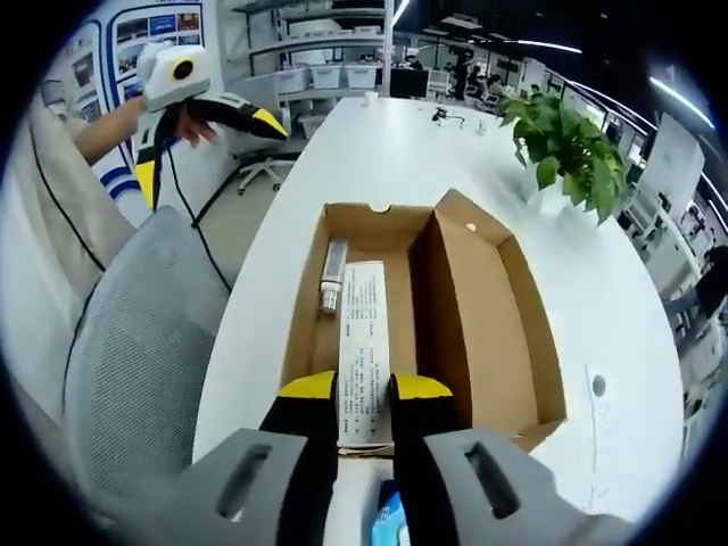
Q: Which one's nearer, the point at (x=316, y=115) or the point at (x=352, y=105)?
A: Pretty sure it's the point at (x=352, y=105).
Q: Estimate the camera's range to the point at (x=528, y=238).
A: It's roughly 41.9 cm from the lens.
Q: Find out if the point at (x=379, y=295) is farther than 27 cm from the camera
True or false?
A: false
Q: Which has the lower depth value, the point at (x=212, y=274) or the point at (x=444, y=87)?
A: The nearer one is the point at (x=212, y=274).
Q: Could you estimate how far the point at (x=491, y=145) is from the camera?
A: Looks like 77.1 cm.
Q: Give an estimate of the distance between the point at (x=316, y=115) and the point at (x=491, y=145).
A: ~197.0 cm
Q: I need the actual distance from the point at (x=444, y=87) to the point at (x=212, y=274), not the on-screen one.
A: Around 561.7 cm.
